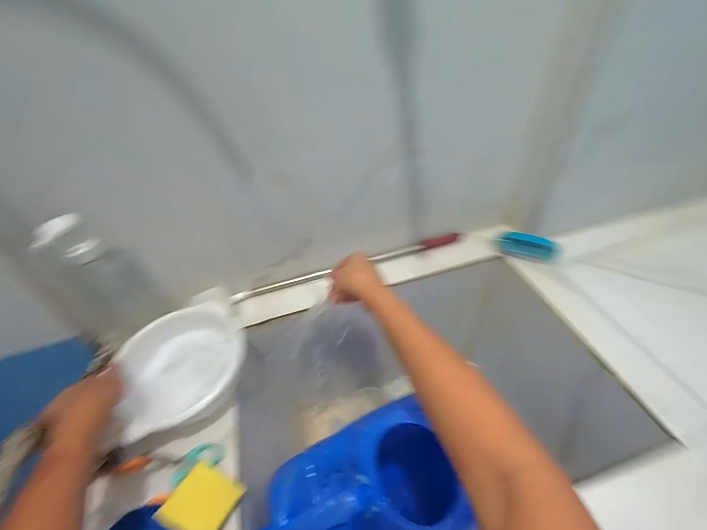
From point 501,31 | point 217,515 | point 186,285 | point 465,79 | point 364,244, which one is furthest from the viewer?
point 364,244

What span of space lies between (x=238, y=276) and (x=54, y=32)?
41.8 cm

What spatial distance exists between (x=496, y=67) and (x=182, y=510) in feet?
2.467

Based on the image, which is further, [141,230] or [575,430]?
[575,430]

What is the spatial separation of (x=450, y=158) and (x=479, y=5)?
9.00 inches

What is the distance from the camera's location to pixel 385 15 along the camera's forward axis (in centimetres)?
45.3

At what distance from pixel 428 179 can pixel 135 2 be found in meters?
0.512

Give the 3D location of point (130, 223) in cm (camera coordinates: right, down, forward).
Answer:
(-33.0, -6.1, 47.6)

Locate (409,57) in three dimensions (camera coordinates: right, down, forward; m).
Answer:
(0.085, -0.315, 0.489)

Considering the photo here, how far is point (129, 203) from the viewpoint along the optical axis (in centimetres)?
45.8

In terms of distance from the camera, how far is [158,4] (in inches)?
16.89

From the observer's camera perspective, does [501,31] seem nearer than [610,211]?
Yes

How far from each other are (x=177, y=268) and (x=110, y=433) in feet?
0.863

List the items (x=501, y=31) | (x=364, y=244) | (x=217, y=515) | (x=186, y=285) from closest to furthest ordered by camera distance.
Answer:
1. (x=217, y=515)
2. (x=501, y=31)
3. (x=186, y=285)
4. (x=364, y=244)

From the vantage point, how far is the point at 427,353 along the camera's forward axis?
0.304 meters

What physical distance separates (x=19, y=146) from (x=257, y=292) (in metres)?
0.406

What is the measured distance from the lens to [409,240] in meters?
0.709

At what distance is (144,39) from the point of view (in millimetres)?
440

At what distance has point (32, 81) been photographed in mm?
396

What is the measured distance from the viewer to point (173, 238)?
53.8 cm

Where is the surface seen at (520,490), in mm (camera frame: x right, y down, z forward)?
(110, 148, 211)

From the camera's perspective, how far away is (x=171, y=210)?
20.28 inches

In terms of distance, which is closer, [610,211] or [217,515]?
[217,515]
